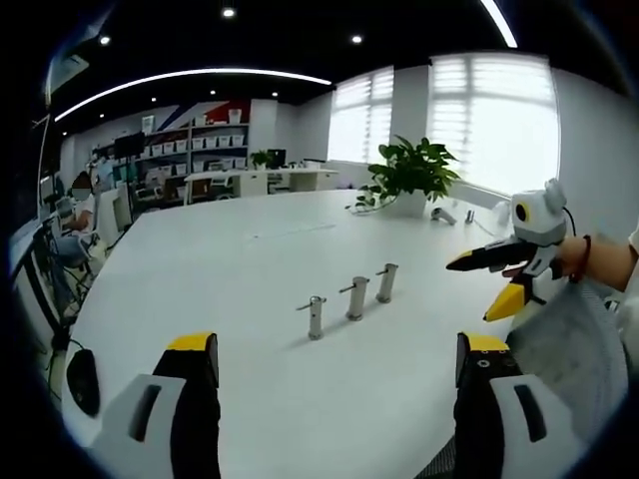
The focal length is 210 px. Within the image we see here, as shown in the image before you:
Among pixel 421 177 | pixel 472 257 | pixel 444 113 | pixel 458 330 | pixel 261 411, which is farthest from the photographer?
pixel 444 113

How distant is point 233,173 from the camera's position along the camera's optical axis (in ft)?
9.558

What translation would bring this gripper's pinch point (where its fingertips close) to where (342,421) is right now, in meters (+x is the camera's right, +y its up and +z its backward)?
(0.006, -0.116, -0.035)

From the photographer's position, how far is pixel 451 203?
4.707 ft

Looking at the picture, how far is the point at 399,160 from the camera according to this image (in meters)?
0.870

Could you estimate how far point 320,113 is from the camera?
171.80 inches

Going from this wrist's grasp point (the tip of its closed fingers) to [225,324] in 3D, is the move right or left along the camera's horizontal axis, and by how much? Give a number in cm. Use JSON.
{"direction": "left", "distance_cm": 15.8}

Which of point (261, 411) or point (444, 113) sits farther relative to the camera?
point (444, 113)

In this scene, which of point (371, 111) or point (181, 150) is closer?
point (371, 111)

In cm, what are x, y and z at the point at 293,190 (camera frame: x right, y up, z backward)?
(-82.0, 109.1, -421.0)

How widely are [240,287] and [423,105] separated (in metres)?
3.076

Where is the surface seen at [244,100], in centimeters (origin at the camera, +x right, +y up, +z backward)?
(-233.4, 375.6, -425.9)

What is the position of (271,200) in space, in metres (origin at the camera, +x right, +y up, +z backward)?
(-0.308, 0.214, -1.008)

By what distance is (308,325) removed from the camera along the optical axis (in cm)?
28.0

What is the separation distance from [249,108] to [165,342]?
593.3cm

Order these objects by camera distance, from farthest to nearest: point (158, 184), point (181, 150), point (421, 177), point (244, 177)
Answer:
point (181, 150), point (158, 184), point (244, 177), point (421, 177)

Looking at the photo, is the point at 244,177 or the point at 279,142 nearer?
the point at 244,177

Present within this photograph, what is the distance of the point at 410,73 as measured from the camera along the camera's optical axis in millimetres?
2219

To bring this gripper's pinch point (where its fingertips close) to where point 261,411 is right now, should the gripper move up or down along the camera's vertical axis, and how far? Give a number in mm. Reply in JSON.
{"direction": "down", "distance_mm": 110}

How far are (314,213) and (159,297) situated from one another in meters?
0.638

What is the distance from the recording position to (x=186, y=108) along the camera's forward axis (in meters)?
3.532

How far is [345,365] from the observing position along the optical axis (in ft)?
0.721

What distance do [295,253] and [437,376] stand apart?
1.263 feet

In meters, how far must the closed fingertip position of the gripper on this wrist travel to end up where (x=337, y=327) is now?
0.176

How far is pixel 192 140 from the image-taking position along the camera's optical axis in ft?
12.310

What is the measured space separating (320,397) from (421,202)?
0.876m

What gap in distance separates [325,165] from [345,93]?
66.41 inches
